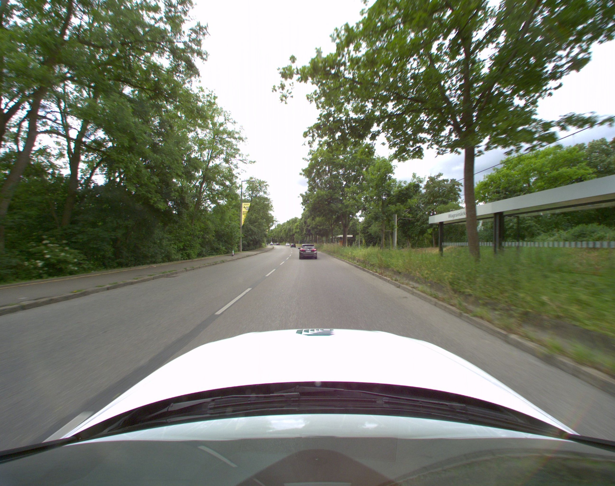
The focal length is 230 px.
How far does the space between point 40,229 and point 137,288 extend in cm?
895

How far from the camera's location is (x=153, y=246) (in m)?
14.8

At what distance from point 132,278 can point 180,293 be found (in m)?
3.88

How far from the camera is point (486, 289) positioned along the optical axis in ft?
15.1

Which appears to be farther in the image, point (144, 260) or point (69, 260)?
point (144, 260)

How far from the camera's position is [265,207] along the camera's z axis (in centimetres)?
4467

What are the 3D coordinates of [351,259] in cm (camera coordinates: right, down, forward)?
(309, 135, 1805)

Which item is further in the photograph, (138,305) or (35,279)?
(35,279)

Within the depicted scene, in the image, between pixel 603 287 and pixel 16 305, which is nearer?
pixel 603 287

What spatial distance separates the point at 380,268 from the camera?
10.3 m

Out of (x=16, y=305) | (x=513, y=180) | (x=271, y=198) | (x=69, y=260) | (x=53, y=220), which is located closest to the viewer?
(x=16, y=305)

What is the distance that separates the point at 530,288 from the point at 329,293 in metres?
4.53

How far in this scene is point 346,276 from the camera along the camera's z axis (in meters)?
10.7

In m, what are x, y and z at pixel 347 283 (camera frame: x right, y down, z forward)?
(1.38, 1.57, 8.84)

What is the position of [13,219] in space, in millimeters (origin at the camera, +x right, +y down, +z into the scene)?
(-11237, -840, 8679)

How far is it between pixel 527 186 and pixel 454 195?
9.07m

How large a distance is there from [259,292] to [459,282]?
553cm

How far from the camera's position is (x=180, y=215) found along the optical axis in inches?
541

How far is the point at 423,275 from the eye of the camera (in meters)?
7.22

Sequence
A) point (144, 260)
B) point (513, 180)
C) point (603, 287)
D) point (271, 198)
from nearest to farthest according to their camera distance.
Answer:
point (603, 287)
point (144, 260)
point (513, 180)
point (271, 198)

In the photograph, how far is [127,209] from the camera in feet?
45.3

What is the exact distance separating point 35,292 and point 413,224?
4569 cm

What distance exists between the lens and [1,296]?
6.20 m
